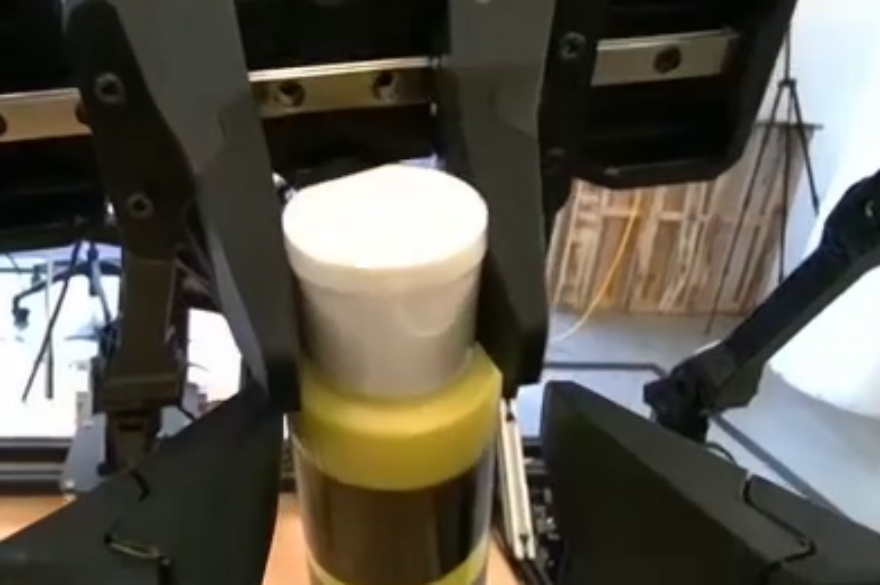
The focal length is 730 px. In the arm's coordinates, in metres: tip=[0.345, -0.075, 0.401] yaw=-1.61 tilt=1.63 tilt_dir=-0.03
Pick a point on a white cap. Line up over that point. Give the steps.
White cap: at (385, 228)
Going straight down, the gripper lands at: (411, 411)
Gap right in the picture: about -0.009 m
Gap up in the picture: about -0.008 m, ignoring height (the point only appears above the landing spot because of the viewpoint)
Picture right, in the arm's axes = (cos(yaw), sin(yaw)) = (cos(-1.61), sin(-1.61)) = (-0.039, -0.999)
Picture up, in the arm's axes = (-sin(yaw), cos(yaw)) = (0.999, -0.039)
Move = gap right * picture right + gap up * picture up = -0.009 * (-0.039, -0.999) + (-0.008) * (0.999, -0.039) = (-0.008, 0.009) m
Goal = tip + move = (0.345, -0.075) + (-0.008, 0.009) = (0.337, -0.066) m
Distance to move = sqrt((-0.008)^2 + 0.009^2) = 0.012 m
Already lined up (within 0.02 m)? 0.012 < 0.02, so yes
